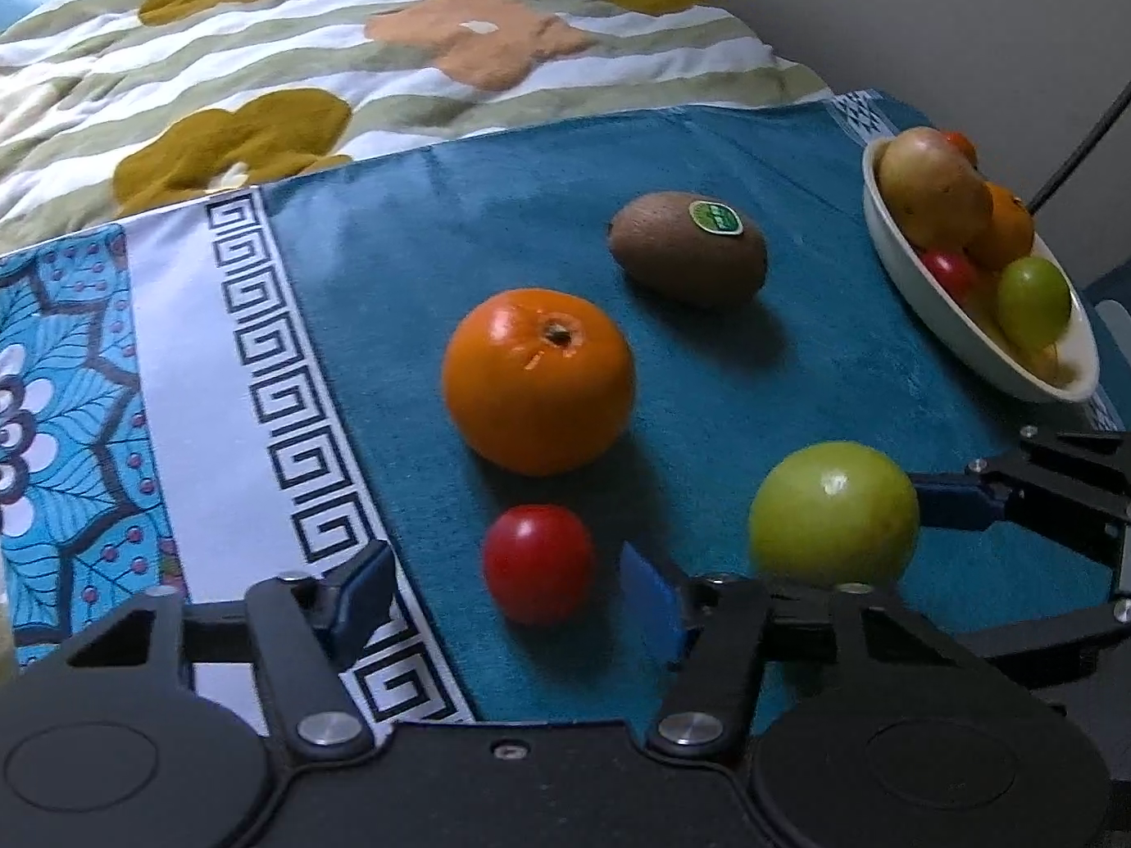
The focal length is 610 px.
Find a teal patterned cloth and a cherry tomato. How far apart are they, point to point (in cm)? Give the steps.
Teal patterned cloth: at (374, 304), depth ≈ 22.0 cm
Cherry tomato: at (538, 564), depth ≈ 15.8 cm
Gap in the image plane ≈ 9.9 cm
Depth gap = 22.0 - 15.8 = 6.2 cm
Straight-line distance = sqrt(gap in the image plane^2 + depth gap^2) = sqrt(9.9^2 + 6.2^2) = 11.7 cm
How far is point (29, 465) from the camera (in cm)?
16.4
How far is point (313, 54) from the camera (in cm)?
61.6
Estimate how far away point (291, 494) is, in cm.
17.9
